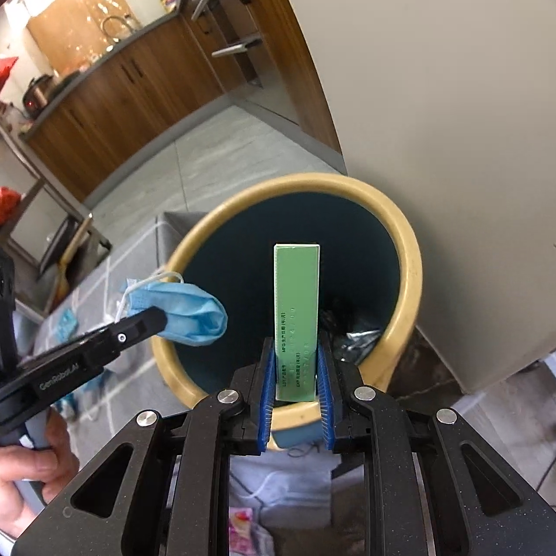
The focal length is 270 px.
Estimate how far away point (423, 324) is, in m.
0.369
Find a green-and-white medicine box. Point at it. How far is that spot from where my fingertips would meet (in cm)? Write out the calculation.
Where the fingertips would meet: pixel (299, 353), depth: about 12.9 cm
Green-and-white medicine box: pixel (296, 320), depth: about 10.8 cm
Forward = object depth - fingertip depth = 10.8 - 12.9 = -2.1 cm
Right of the fingertips: about -0.1 cm
Down from the fingertips: about -1.9 cm
Straight-line distance = sqrt(forward^2 + right^2 + down^2) = sqrt((-2.1)^2 + (-0.1)^2 + (-1.9)^2) = 2.8 cm
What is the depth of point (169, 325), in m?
0.178
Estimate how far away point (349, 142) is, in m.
0.265
